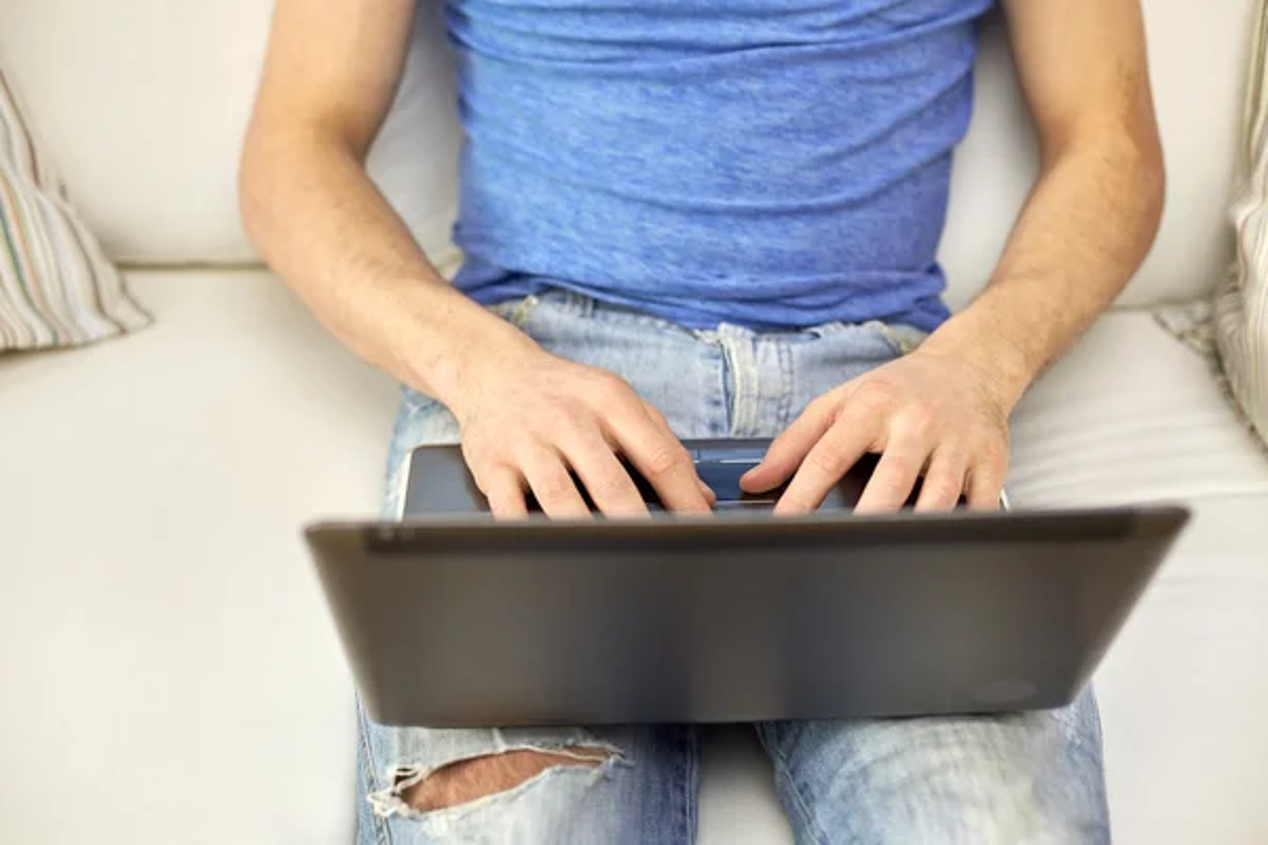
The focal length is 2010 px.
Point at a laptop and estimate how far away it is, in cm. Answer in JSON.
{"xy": [723, 607], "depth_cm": 89.3}
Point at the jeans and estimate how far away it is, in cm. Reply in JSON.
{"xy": [802, 755], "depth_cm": 107.0}
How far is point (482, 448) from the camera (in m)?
1.06
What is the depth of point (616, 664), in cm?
94.3
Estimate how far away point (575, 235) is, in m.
1.27
